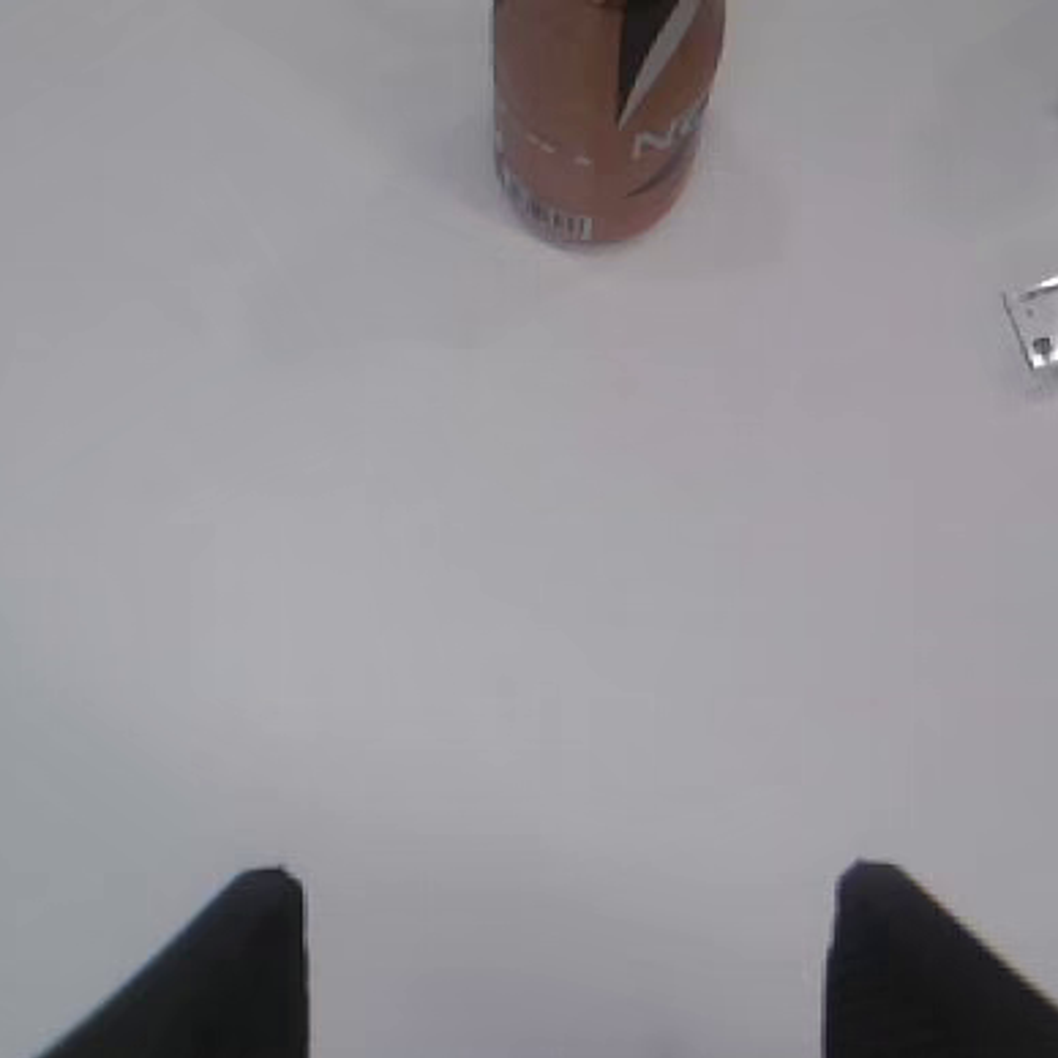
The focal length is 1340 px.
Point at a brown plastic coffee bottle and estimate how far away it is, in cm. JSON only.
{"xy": [603, 80], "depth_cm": 30.4}
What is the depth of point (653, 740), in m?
0.37
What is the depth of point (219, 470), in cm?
37.8
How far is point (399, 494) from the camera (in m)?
0.38
